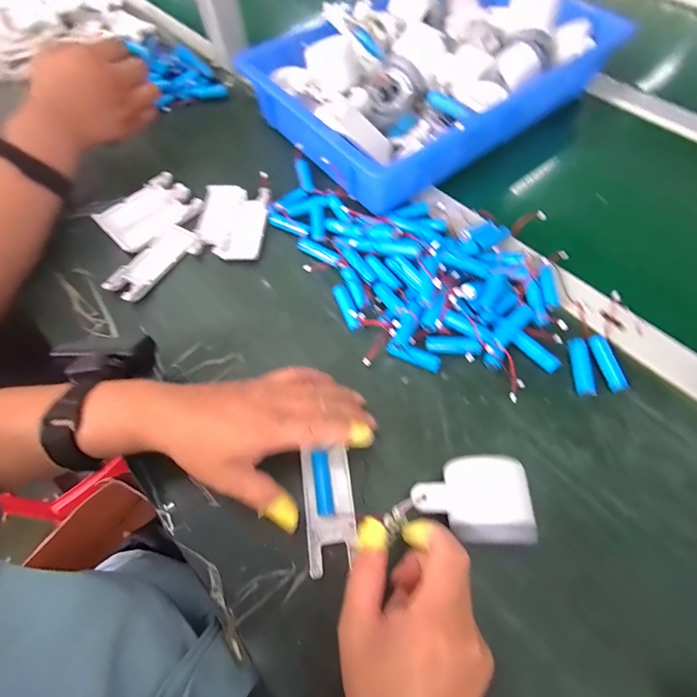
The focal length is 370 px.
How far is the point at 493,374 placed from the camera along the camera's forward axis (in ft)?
1.14

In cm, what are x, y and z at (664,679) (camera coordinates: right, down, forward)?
(21.4, 22.4, 24.8)

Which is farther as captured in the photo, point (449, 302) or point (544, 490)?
point (449, 302)

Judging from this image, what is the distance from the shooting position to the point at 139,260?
41.7 cm

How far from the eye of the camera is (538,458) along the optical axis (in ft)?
1.02

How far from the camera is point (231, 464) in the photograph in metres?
0.27

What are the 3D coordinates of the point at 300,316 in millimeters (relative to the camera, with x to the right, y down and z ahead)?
(-50, -33, 384)

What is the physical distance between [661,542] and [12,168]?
684 millimetres

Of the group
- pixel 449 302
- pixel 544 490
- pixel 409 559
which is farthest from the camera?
pixel 449 302

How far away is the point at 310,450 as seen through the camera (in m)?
0.31

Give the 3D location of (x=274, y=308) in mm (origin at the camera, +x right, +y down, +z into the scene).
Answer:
(-79, -43, 394)

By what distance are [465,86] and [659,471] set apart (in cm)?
46.4

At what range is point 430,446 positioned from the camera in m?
0.32

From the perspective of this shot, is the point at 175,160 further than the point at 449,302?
Yes

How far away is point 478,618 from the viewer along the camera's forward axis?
26.2 centimetres

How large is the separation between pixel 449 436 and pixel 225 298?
274mm

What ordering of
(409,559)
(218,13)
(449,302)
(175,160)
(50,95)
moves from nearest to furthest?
(409,559)
(449,302)
(50,95)
(218,13)
(175,160)

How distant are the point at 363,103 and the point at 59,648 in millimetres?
539

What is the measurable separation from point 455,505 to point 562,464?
11.4cm

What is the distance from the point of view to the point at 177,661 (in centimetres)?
23.8

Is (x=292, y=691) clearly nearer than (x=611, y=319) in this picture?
Yes

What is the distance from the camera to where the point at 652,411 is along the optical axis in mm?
330

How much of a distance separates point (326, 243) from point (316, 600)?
1.119 feet
